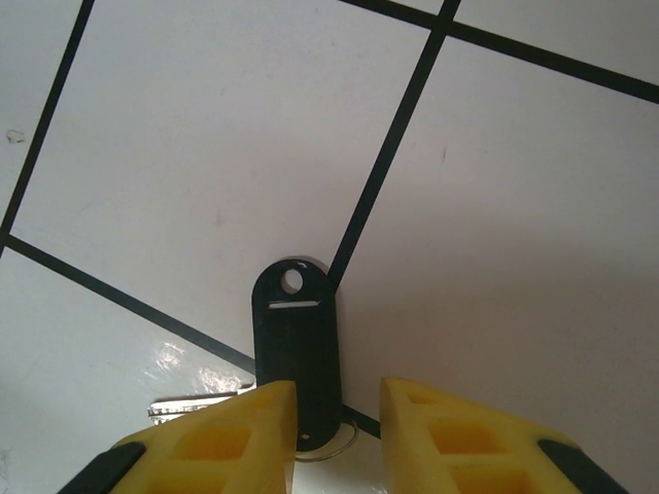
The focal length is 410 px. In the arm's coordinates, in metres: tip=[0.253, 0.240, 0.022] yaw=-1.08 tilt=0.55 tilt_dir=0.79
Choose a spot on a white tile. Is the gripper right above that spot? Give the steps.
White tile: pixel (515, 257)
Where the gripper would land: (345, 389)
Gap right in the picture ≈ 0.042 m
Gap up in the picture ≈ 0.032 m
Picture right, in the arm's axes = (cos(yaw), sin(yaw)) = (cos(-1.08), sin(-1.08)) = (0.471, -0.882)
Picture up, in the arm's axes = (-sin(yaw), cos(yaw)) = (0.882, 0.471)
Move = gap right × picture right + gap up × picture up = 0.042 × (0.471, -0.882) + 0.032 × (0.882, 0.471) = (0.048, -0.022) m
New position = tip + move = (0.253, 0.240) + (0.048, -0.022) = (0.301, 0.218) m
Length of the move = √(0.048² + (-0.022)²) = 0.053 m
Lined up (within 0.02 m)? 0.053 ≥ 0.02, so no
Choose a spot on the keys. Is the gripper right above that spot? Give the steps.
Keys: pixel (296, 350)
Where the gripper would land: (345, 389)
Gap right in the picture ≈ -0.012 m
Gap up in the picture ≈ 0.010 m
Picture right, in the arm's axes = (cos(yaw), sin(yaw)) = (cos(-1.08), sin(-1.08)) = (0.471, -0.882)
Picture up, in the arm's axes = (-sin(yaw), cos(yaw)) = (0.882, 0.471)
Move = gap right × picture right + gap up × picture up = -0.012 × (0.471, -0.882) + 0.010 × (0.882, 0.471) = (0.003, 0.015) m
New position = tip + move = (0.253, 0.240) + (0.003, 0.015) = (0.256, 0.255) m
Length of the move = √(0.003² + 0.015²) = 0.015 m
Lined up (within 0.02 m)? 0.015 < 0.02, so yes
